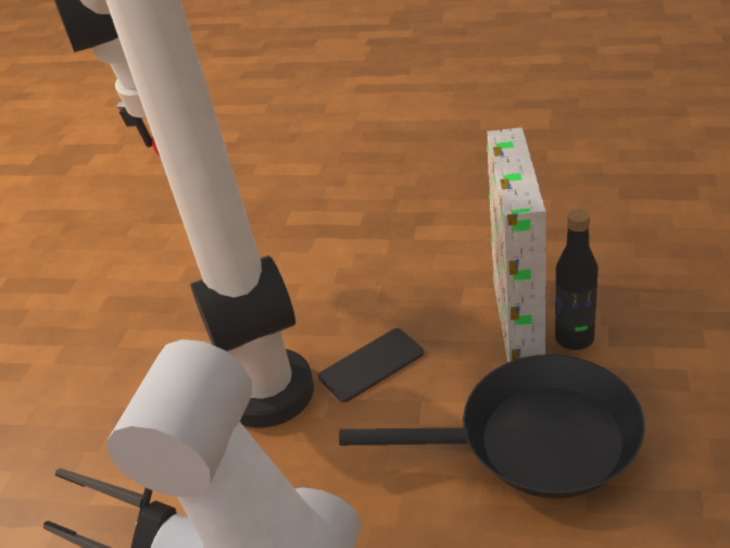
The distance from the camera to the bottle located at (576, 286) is 121.8 cm.
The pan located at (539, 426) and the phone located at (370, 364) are 27.7 cm apart.
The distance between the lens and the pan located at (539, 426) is 119.0 cm.
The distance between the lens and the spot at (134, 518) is 117.0 cm.
